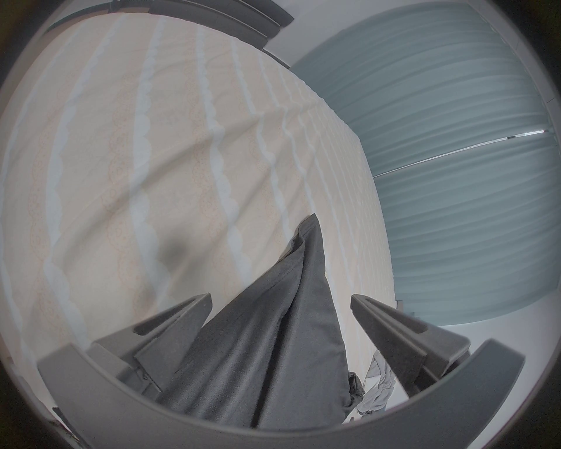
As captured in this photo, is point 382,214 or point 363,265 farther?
point 382,214

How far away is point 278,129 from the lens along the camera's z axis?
22.3cm

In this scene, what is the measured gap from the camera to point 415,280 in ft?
3.59

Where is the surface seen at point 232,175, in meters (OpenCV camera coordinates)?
(-0.049, -0.050, 0.148)

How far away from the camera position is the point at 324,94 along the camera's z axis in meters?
1.23

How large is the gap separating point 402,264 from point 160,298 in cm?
167.4

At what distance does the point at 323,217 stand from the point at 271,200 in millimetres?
126

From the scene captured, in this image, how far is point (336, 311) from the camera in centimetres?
23.2

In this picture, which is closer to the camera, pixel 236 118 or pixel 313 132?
pixel 236 118

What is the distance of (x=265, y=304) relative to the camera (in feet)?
0.45

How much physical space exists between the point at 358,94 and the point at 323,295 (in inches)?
65.96

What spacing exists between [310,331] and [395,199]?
138.3 cm

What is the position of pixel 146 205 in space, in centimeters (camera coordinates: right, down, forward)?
(-9.8, -1.3, 9.0)

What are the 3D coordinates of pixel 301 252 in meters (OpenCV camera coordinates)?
(0.028, 0.035, 0.184)

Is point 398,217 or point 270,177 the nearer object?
point 270,177

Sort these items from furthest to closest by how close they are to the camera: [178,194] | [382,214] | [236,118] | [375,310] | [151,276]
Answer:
[382,214], [236,118], [178,194], [151,276], [375,310]

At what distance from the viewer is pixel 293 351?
150mm

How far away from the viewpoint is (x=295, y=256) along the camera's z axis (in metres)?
0.18

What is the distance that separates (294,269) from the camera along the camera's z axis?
17.4cm

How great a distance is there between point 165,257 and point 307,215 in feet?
0.62

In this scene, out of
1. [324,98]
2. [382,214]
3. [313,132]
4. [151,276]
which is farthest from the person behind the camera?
[324,98]

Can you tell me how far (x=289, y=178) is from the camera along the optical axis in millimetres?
216

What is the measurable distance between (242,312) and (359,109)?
1658 mm
